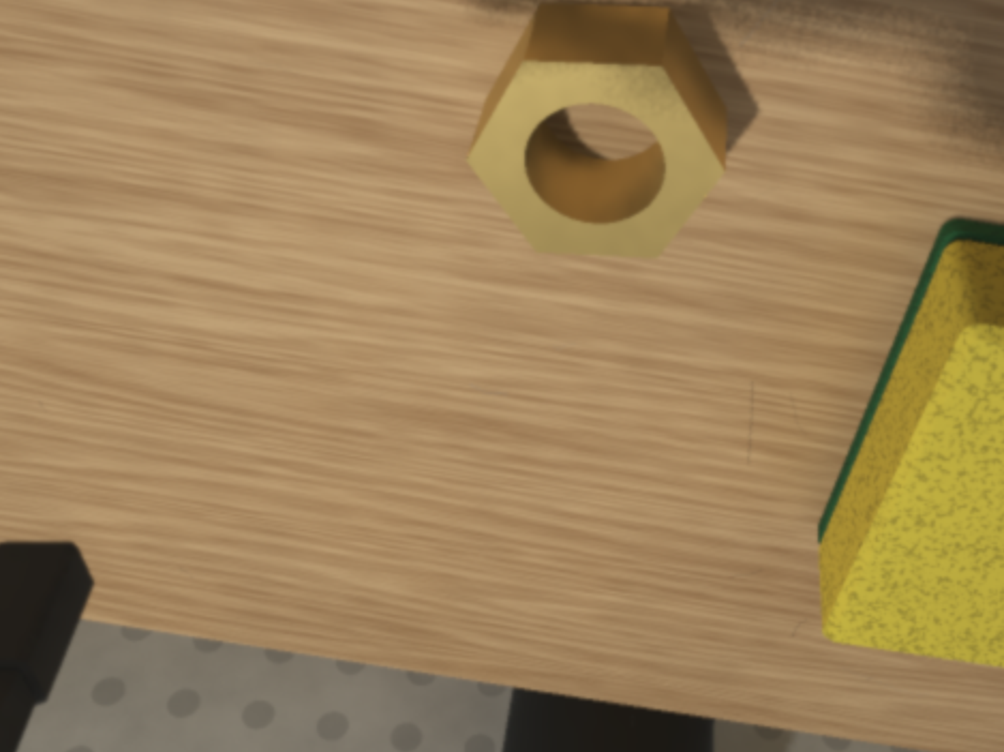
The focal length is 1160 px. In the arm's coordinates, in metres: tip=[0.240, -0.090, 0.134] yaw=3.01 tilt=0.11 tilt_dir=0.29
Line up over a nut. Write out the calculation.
Nut: at (579, 185)
Spot straight below the gripper: (643, 75)
Error right in the picture ≈ -0.011 m
Error up in the picture ≈ -0.029 m
Picture right, in the arm's axes = (cos(yaw), sin(yaw)) = (cos(3.01), sin(3.01)) = (-0.991, 0.131)
Picture up, in the arm's axes = (-sin(yaw), cos(yaw)) = (-0.131, -0.991)
Move = error right × picture right + error up × picture up = -0.011 × (-0.991, 0.131) + (-0.029) × (-0.131, -0.991) = (0.015, 0.027) m
Target = tip + move = (0.240, -0.090) + (0.015, 0.027) = (0.255, -0.063) m
Distance to move = √(0.015² + 0.027²) = 0.031 m
Lined up to begin with (within 0.02 m)? 0.031 ≥ 0.02, so no
